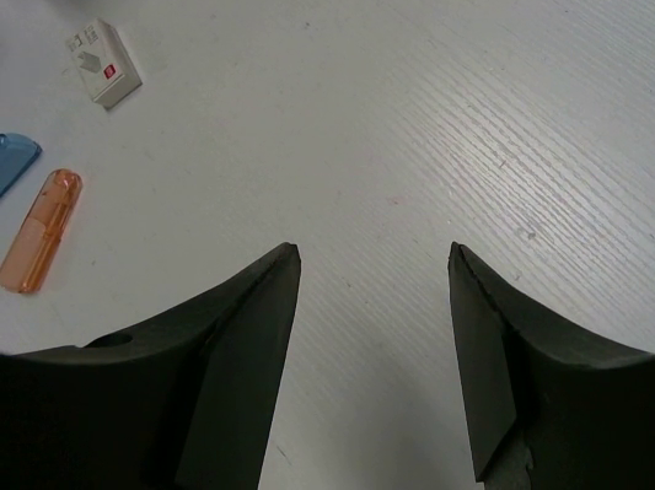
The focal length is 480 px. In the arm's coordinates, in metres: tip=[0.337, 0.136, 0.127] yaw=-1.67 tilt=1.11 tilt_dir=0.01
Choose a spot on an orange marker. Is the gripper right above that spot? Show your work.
Orange marker: at (33, 247)
Spot straight below the gripper: (430, 278)
Error right in the picture: about -0.260 m
Error up in the picture: about 0.021 m
Picture right, in the arm's axes = (cos(yaw), sin(yaw)) = (cos(-1.67), sin(-1.67)) = (-0.099, -0.995)
Picture up, in the arm's axes = (-sin(yaw), cos(yaw)) = (0.995, -0.099)
Move = error right * picture right + error up * picture up = -0.260 * (-0.099, -0.995) + 0.021 * (0.995, -0.099) = (0.047, 0.257) m
New position = tip + move = (0.337, 0.136) + (0.047, 0.257) = (0.384, 0.393) m
Distance to move = sqrt(0.047^2 + 0.257^2) = 0.261 m
Lined up (within 0.02 m)? 0.261 >= 0.02, so no
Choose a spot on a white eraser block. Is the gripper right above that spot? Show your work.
White eraser block: at (100, 57)
Spot straight below the gripper: (430, 278)
Error right in the picture: about -0.219 m
Error up in the picture: about 0.147 m
Picture right, in the arm's axes = (cos(yaw), sin(yaw)) = (cos(-1.67), sin(-1.67)) = (-0.099, -0.995)
Picture up, in the arm's axes = (-sin(yaw), cos(yaw)) = (0.995, -0.099)
Move = error right * picture right + error up * picture up = -0.219 * (-0.099, -0.995) + 0.147 * (0.995, -0.099) = (0.168, 0.203) m
New position = tip + move = (0.337, 0.136) + (0.168, 0.203) = (0.505, 0.339) m
Distance to move = sqrt(0.168^2 + 0.203^2) = 0.264 m
Lined up (within 0.02 m)? 0.264 >= 0.02, so no
